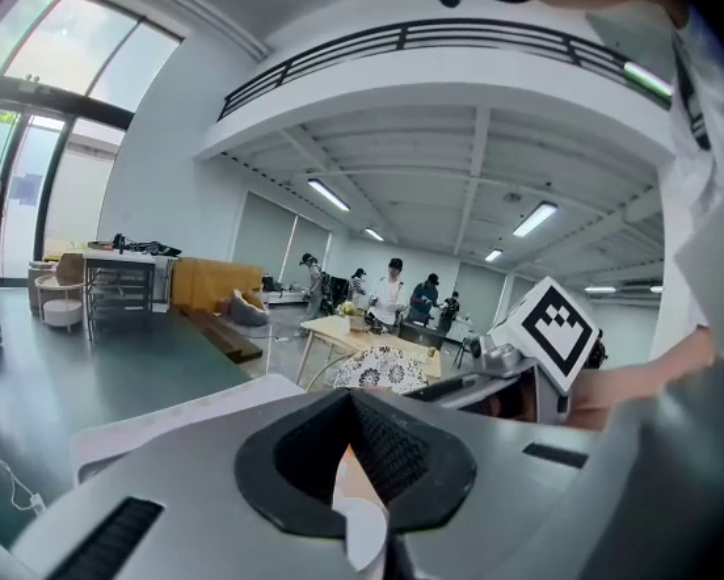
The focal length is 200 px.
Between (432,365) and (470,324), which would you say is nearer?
(432,365)

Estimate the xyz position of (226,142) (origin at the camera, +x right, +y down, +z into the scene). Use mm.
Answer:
(-1613, -1838, 1766)

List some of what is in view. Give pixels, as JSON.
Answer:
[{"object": "white plate", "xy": [363, 533]}]

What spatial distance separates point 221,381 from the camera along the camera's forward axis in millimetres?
1216

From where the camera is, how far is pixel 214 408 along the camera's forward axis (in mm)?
359

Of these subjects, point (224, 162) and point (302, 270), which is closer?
point (224, 162)

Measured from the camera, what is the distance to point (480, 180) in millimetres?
1787

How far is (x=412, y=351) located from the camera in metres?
1.87

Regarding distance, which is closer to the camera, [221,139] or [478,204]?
[221,139]

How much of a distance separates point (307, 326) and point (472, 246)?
4.43 m

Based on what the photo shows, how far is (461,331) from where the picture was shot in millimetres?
5192

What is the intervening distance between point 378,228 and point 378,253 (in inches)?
25.91

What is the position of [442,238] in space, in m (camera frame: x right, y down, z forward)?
(1.975, -1.262, 4.638)

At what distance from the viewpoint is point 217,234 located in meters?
2.88

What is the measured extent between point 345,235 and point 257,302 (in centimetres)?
306.2

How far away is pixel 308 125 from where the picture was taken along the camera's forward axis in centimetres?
176.8

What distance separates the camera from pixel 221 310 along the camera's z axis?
3.00 meters

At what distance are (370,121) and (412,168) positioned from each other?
879mm
